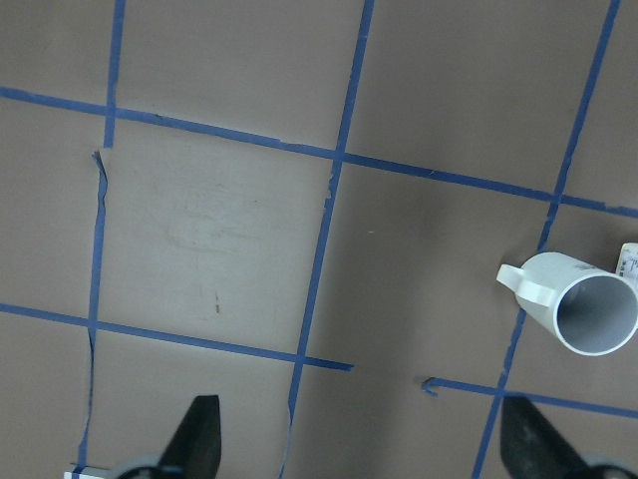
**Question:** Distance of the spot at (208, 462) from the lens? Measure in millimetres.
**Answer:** 131 millimetres

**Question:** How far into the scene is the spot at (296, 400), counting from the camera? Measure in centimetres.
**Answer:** 54.6 centimetres

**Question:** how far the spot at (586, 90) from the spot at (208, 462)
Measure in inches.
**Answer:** 19.7 inches

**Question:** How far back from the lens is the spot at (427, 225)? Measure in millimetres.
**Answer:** 500 millimetres

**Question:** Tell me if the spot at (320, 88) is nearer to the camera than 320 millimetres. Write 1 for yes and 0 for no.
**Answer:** 0

